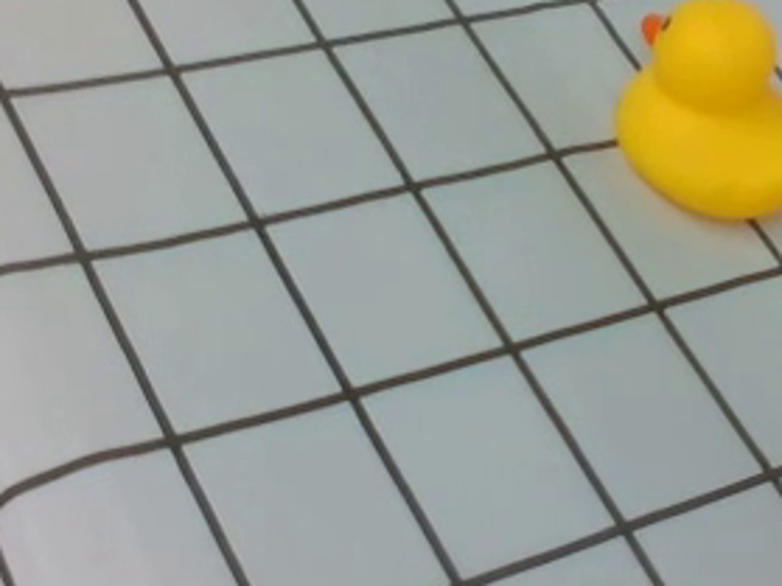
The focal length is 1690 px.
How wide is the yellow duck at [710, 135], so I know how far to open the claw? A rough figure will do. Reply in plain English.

To fit around the yellow duck at [710, 135], the fingers should spread 39 mm.

